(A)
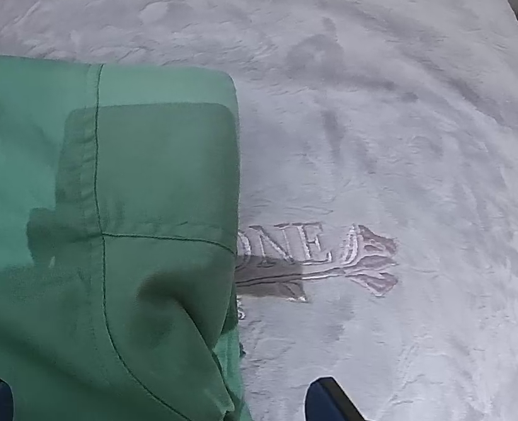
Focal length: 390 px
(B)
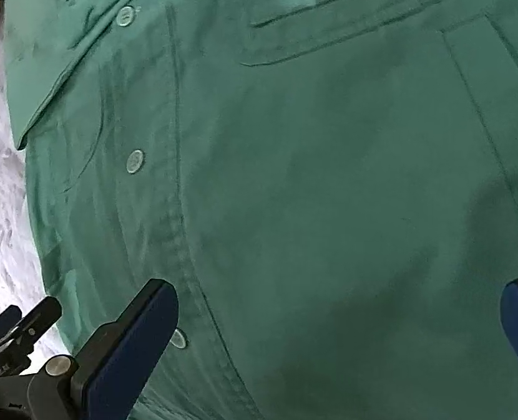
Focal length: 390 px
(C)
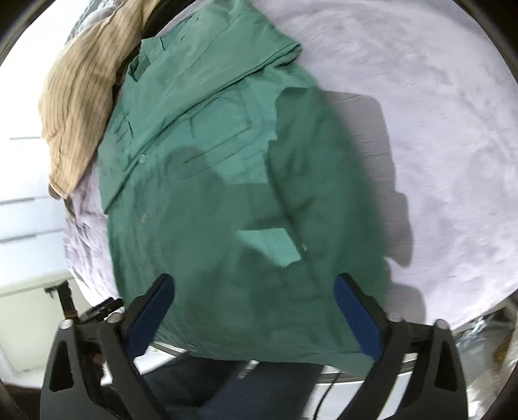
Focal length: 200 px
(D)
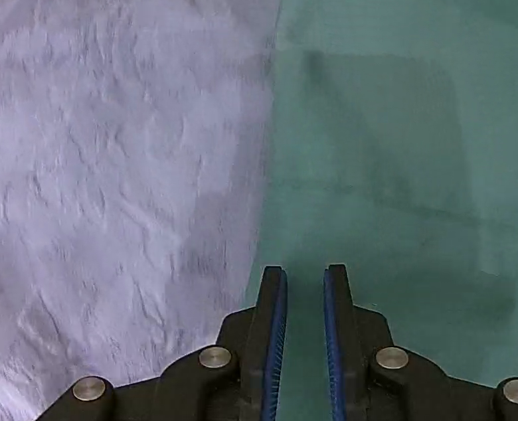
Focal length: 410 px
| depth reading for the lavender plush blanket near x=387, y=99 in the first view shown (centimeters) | 29.9 |
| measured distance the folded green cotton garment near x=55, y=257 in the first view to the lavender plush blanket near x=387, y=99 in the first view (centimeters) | 27.0 |
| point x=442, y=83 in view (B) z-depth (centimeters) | 12.5 |
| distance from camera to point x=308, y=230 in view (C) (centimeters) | 15.1 |
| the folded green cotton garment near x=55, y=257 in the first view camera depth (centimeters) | 18.9 |
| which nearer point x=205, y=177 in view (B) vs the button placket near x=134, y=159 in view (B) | point x=205, y=177 in view (B) |
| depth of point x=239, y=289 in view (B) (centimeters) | 18.6 |
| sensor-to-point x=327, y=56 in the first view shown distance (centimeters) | 30.2 |
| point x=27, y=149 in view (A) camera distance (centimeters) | 21.4 |
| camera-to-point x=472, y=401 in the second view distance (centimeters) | 12.6 |
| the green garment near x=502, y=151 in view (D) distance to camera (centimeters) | 14.8 |
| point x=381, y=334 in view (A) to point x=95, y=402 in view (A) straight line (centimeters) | 17.5 |
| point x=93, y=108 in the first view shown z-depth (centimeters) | 21.7 |
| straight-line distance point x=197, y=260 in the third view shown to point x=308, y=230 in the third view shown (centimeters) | 11.9 |
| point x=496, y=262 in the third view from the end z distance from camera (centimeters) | 11.9 |
